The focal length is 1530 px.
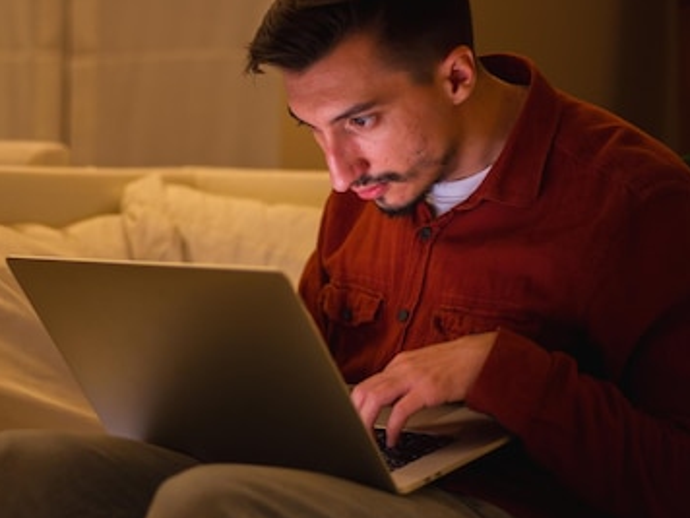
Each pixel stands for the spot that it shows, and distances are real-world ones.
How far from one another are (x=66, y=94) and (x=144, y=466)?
2498 millimetres

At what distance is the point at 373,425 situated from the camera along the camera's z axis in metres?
1.38

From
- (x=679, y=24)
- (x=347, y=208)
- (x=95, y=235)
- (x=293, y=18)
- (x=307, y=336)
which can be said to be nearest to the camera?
(x=307, y=336)

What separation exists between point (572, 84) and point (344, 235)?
157cm

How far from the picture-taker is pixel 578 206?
152 centimetres

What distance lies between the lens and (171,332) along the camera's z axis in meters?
1.34

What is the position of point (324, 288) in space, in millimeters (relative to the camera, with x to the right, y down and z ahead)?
(-23, 33, 1758)

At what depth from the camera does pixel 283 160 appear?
313 centimetres

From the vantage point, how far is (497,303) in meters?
1.55

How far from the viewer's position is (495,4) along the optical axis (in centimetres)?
303

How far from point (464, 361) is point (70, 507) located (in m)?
0.39

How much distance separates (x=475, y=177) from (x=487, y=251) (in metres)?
0.09

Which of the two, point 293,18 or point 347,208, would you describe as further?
point 347,208

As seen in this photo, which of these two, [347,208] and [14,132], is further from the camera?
[14,132]

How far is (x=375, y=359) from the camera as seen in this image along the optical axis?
1.64m

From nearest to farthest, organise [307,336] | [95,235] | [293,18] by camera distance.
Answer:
1. [307,336]
2. [293,18]
3. [95,235]

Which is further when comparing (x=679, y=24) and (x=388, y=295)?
(x=679, y=24)

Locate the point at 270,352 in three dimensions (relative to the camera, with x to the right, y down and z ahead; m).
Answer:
(-0.06, 0.08, 1.28)

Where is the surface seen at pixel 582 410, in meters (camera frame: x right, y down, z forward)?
(0.21, 0.13, 1.35)

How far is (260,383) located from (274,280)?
0.48ft

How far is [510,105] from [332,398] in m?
0.52

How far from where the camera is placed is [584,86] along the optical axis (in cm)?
329

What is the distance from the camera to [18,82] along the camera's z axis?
382 cm
